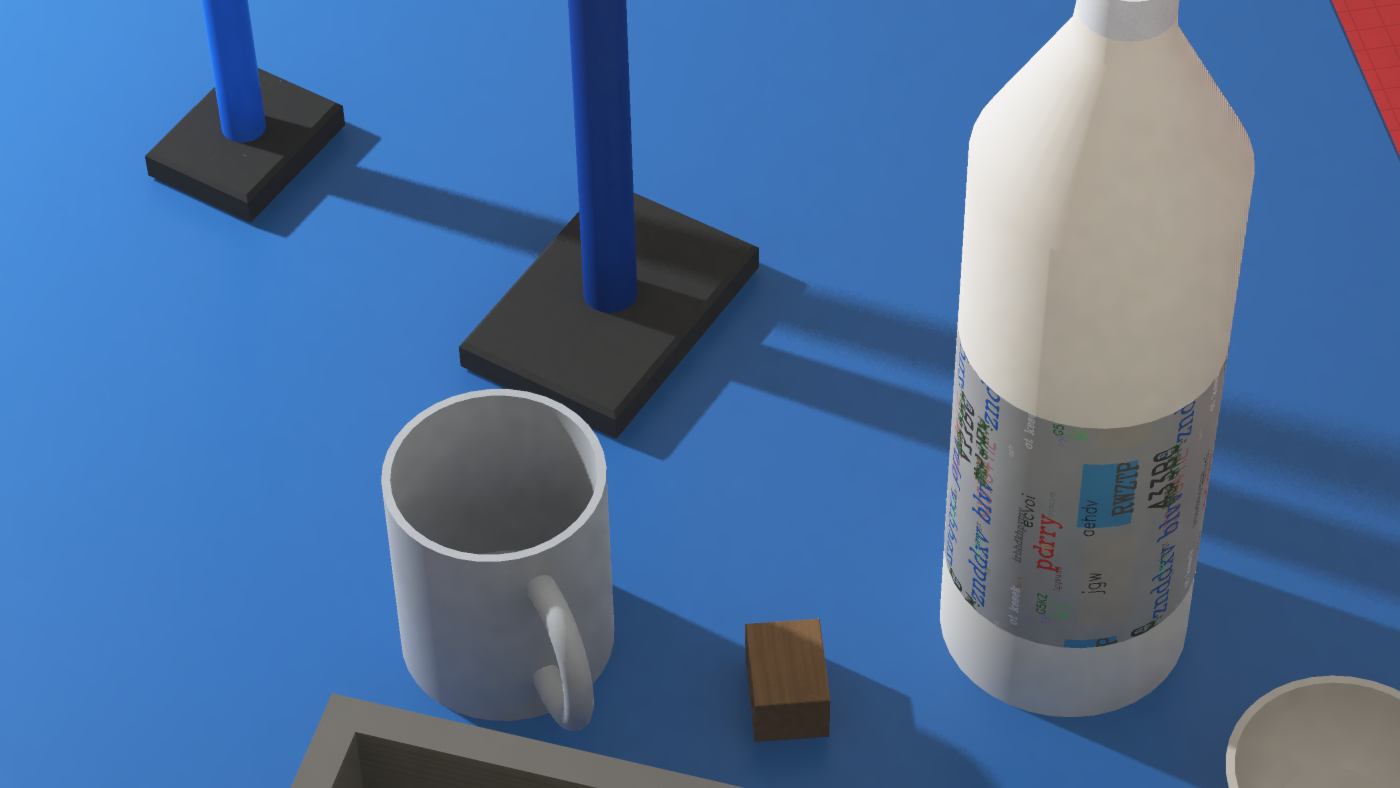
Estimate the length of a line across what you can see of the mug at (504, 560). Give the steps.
Real span: about 7.4 cm
Endpoints: (392, 566), (610, 556)
Span in the image = sqrt((610 - 392)^2 + (566 - 556)^2) = 218 px
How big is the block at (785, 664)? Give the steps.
Real span: about 4.1 cm
Endpoints: (782, 621), (792, 738)
Span in the image = sqrt((792 - 782)^2 + (738 - 621)^2) = 117 px
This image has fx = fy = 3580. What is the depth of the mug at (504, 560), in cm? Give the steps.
Distance from the camera = focal length * real span / span in the image = 3580 * 7.4 / 218 = 121.5 cm
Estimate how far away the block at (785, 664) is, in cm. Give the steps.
Distance from the camera = focal length * real span / span in the image = 3580 * 4.1 / 117 = 125.5 cm
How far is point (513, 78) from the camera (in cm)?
146.6
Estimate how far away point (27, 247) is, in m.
1.407
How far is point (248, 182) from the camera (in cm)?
140.8
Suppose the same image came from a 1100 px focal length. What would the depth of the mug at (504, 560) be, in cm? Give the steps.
Distance from the camera = focal length * real span / span in the image = 1100 * 7.4 / 218 = 37.3 cm
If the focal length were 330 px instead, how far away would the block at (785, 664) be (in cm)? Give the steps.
Distance from the camera = focal length * real span / span in the image = 330 * 4.1 / 117 = 11.6 cm
